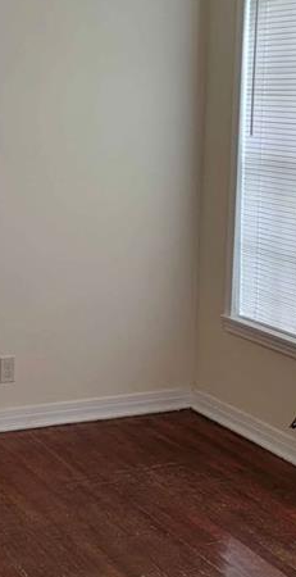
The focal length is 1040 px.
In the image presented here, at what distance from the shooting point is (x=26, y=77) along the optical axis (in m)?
4.58

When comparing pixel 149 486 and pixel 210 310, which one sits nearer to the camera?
pixel 149 486

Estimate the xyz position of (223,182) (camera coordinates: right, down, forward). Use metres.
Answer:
(0.35, -0.50, 4.94)

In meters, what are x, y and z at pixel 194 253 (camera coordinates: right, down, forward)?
(0.23, -0.17, 5.17)

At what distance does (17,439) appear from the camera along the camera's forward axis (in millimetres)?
4685

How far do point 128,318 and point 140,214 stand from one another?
0.50 m

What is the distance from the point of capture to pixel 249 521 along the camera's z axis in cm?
387

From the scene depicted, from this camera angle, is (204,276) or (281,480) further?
(204,276)

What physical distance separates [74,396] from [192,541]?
1450 mm

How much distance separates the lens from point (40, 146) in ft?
15.3

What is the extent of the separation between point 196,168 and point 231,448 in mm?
1373

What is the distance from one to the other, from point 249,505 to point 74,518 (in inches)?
27.1

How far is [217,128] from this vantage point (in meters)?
4.98

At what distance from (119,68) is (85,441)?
5.62 ft

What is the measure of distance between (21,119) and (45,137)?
5.6 inches

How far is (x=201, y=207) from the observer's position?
5.13 meters

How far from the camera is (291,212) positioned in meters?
4.45

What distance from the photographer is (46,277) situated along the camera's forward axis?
4795mm

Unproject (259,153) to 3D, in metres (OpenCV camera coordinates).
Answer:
(0.49, -0.60, 4.66)

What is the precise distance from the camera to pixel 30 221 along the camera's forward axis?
471cm
